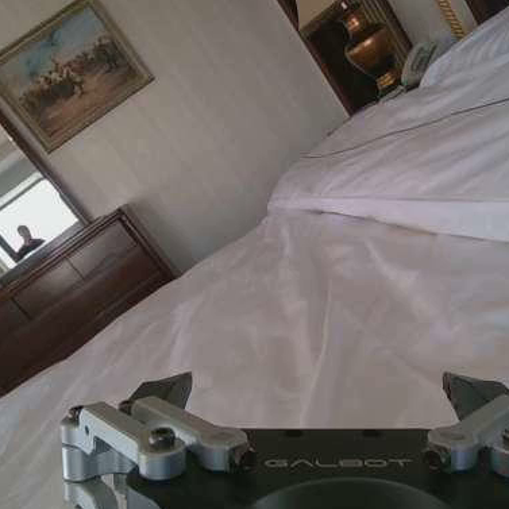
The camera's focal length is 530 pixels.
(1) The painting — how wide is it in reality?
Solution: Somewhere near 2.6 feet.
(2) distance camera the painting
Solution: I'd estimate 10.4 feet.
